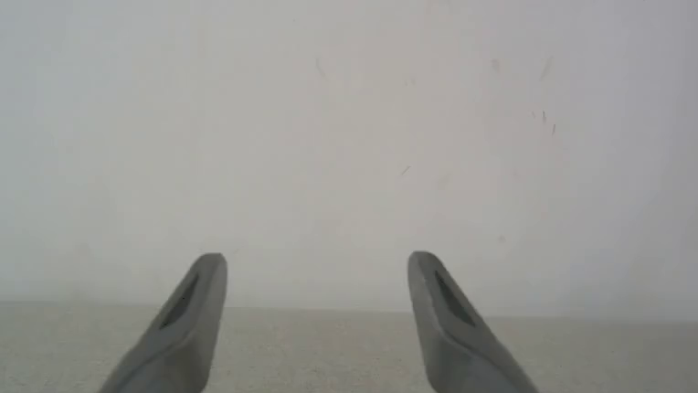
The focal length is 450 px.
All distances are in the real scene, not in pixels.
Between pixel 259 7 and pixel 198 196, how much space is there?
0.22 m

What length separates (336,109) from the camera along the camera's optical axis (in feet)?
1.67

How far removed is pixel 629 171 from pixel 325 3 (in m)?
0.45

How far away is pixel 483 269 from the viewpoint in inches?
24.77

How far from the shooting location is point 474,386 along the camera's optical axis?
0.07 meters

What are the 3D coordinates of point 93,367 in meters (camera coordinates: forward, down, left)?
(0.315, 0.124, 0.185)

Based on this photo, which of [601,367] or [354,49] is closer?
[601,367]

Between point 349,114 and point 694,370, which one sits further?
point 349,114

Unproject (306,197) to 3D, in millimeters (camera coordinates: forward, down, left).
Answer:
(545, 2, 53)

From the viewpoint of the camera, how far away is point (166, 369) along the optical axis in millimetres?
72

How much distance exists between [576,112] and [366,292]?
0.35 m

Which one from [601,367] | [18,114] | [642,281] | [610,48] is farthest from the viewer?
[642,281]

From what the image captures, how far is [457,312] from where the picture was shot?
0.276 feet

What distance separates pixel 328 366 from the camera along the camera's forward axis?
1.126ft

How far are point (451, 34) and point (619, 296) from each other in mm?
488

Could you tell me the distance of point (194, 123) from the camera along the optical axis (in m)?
0.49

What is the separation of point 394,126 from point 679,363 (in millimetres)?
358

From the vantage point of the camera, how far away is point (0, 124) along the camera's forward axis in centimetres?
45.8

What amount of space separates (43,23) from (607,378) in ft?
1.99

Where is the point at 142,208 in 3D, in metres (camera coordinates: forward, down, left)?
(0.518, 0.015, 0.242)

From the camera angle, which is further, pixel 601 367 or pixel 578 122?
pixel 578 122

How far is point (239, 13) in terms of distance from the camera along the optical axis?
45.5cm

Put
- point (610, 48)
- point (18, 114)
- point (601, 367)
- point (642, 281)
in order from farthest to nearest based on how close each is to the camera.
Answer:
1. point (642, 281)
2. point (610, 48)
3. point (18, 114)
4. point (601, 367)
